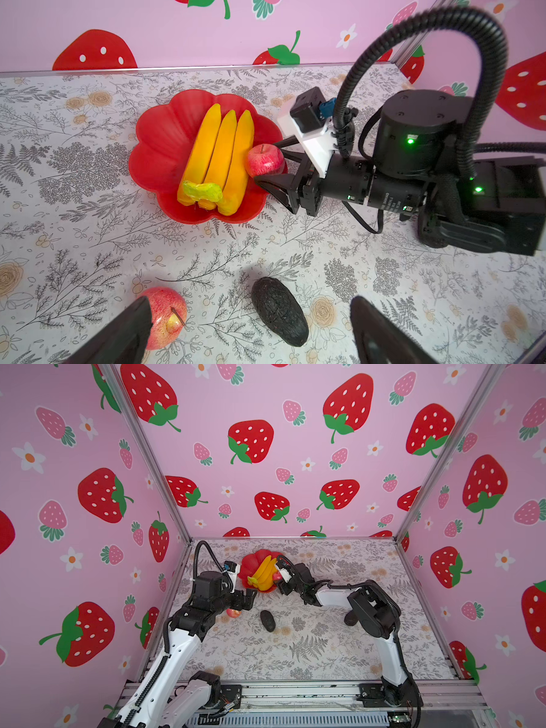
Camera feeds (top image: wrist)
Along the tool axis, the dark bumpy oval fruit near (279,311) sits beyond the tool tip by 10.3 centimetres.
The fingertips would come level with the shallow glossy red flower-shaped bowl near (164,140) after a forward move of 29.7 centimetres.
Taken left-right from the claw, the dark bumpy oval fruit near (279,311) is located 3.4 centimetres right.
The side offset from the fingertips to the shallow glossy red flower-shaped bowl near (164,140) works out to 15.1 centimetres left.
